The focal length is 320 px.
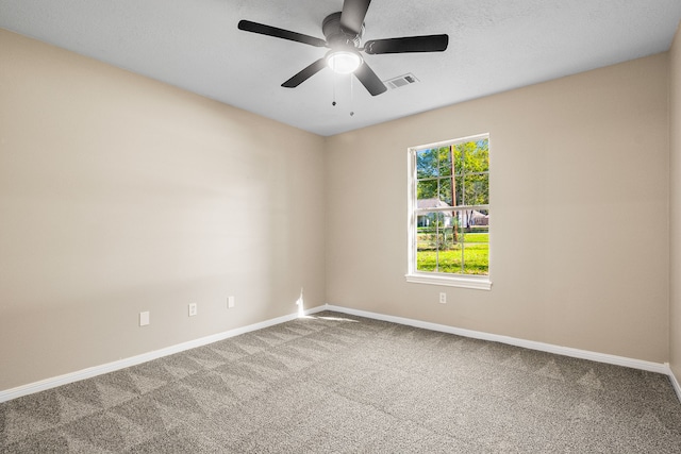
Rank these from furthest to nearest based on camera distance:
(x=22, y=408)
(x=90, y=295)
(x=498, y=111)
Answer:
(x=498, y=111) → (x=90, y=295) → (x=22, y=408)

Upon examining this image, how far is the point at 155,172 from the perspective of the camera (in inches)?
122

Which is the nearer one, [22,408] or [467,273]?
[22,408]

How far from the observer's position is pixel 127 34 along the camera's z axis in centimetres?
240

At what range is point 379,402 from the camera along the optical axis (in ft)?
7.41

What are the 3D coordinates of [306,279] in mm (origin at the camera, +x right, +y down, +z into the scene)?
(-486, 756, 4688)

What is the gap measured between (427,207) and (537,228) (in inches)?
50.0

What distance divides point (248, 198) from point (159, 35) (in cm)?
189

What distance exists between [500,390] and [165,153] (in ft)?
11.8

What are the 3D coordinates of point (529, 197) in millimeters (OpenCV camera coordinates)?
(1912, -302, 3271)

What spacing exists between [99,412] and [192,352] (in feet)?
3.54

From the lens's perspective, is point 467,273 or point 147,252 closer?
point 147,252

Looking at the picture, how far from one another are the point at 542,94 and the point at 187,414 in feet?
13.3

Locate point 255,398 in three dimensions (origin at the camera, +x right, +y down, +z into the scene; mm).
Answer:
(-609, 1232, 2324)

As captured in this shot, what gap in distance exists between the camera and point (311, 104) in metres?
3.73

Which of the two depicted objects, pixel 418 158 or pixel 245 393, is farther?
pixel 418 158

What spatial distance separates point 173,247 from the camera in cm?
323

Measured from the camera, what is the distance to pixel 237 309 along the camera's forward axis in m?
3.79

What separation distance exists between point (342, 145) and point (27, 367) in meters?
4.05

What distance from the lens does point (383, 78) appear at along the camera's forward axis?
10.1 feet

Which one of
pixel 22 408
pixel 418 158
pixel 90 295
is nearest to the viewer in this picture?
pixel 22 408

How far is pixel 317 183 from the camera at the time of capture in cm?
489

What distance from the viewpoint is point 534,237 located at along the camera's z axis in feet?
10.6
